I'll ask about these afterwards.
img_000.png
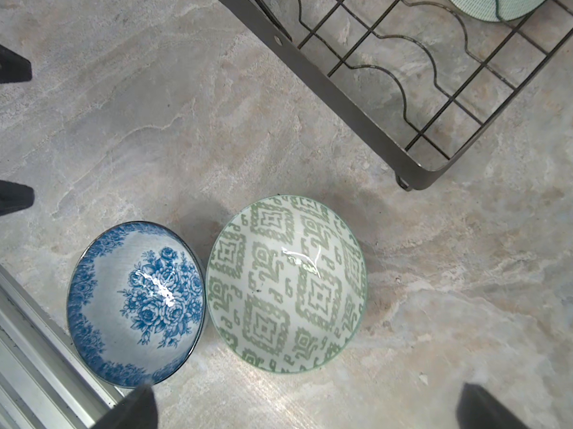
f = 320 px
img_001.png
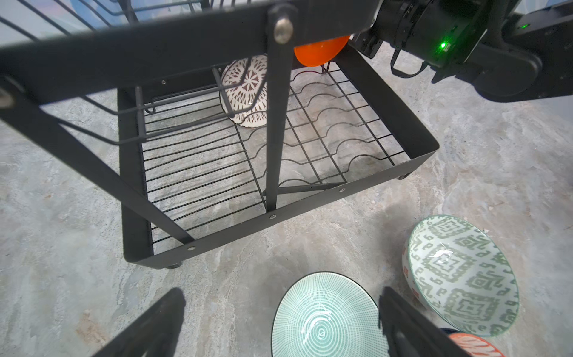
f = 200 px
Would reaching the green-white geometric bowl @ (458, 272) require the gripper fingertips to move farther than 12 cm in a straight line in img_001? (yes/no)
Yes.
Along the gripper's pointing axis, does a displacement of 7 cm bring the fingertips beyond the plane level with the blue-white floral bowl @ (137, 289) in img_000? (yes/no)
No.
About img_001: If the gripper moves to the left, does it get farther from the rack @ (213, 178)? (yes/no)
No.
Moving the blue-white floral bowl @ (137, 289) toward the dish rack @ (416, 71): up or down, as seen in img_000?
Up.
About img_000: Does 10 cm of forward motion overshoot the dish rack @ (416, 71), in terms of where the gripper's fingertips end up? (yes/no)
No.
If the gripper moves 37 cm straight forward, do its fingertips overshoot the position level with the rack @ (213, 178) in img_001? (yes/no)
Yes.
